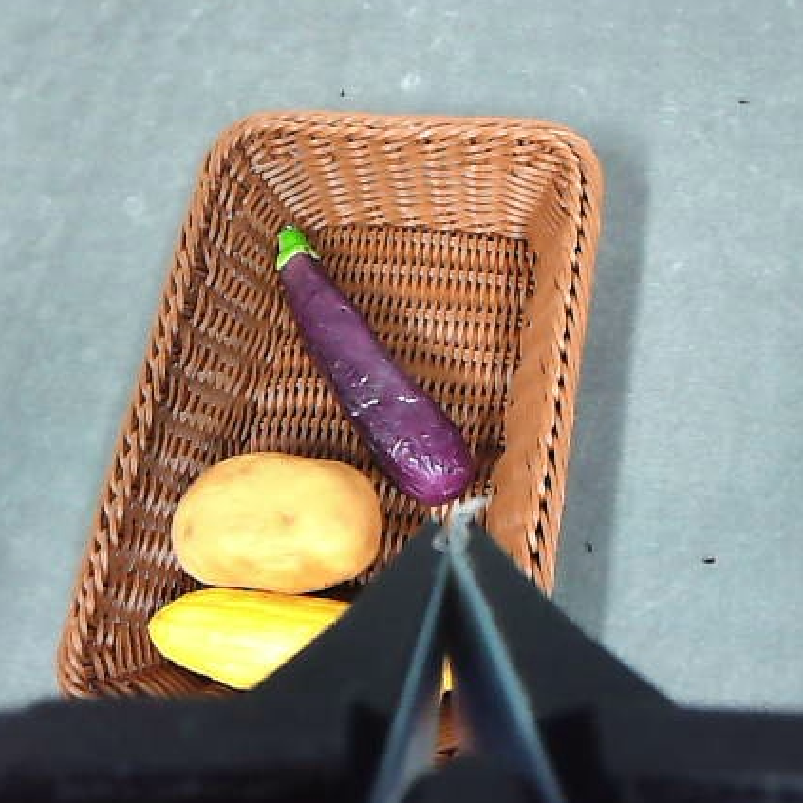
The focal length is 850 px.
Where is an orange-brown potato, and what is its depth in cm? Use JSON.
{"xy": [278, 519], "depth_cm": 34.4}
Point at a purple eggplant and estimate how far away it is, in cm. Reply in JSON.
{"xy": [374, 380], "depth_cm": 37.9}
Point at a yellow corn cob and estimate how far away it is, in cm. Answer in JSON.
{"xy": [242, 633], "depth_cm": 34.9}
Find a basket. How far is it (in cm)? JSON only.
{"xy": [559, 346], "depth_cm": 35.9}
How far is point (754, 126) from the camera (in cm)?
45.4
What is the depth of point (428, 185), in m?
0.429
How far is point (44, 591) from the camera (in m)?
0.422
